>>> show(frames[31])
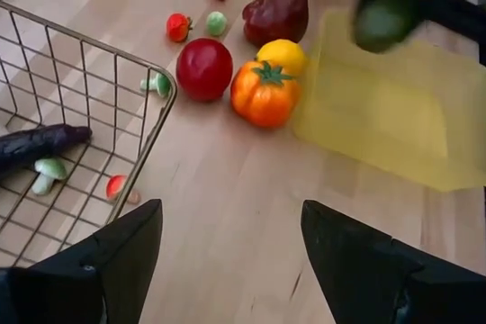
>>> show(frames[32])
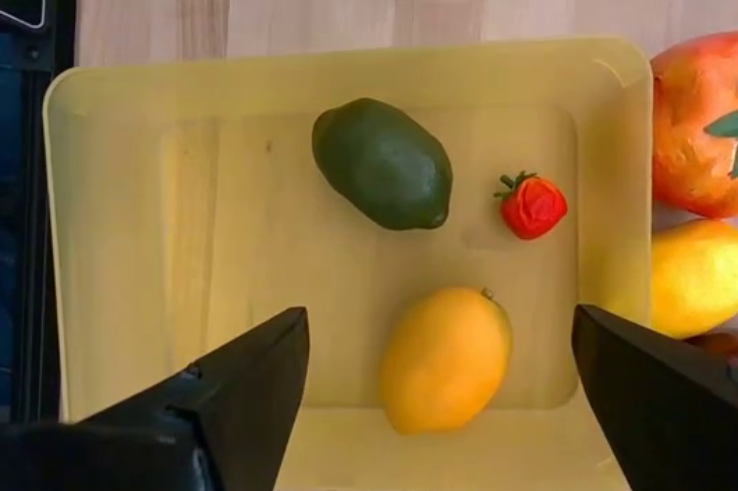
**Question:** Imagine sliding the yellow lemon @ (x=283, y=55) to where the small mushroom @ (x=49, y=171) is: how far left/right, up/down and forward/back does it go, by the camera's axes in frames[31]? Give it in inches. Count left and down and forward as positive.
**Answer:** +9.7, +5.7, -3.5

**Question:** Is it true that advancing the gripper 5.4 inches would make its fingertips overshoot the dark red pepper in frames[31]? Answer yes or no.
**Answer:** No

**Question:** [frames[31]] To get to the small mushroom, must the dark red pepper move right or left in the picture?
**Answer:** left

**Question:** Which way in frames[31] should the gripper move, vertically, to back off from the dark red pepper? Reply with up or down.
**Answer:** down

